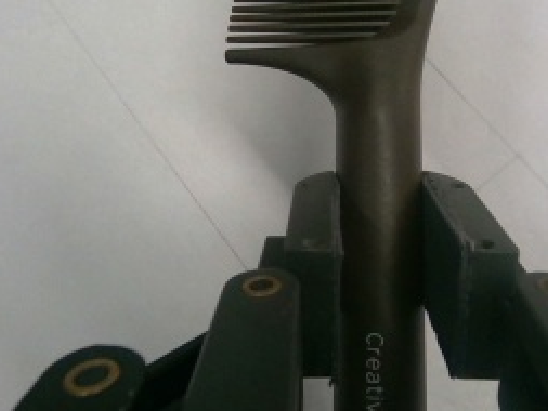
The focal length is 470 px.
camera depth of the spot at pixel 382,139: 0.089 m
the spot at pixel 516,44-the comb located at 369,61 closer to camera: The comb located at 369,61
depth of the spot at pixel 226,226: 0.152 m
depth to the spot at pixel 546,264: 0.138 m
more distant: the spot at pixel 514,11 or the spot at pixel 397,193: The spot at pixel 514,11
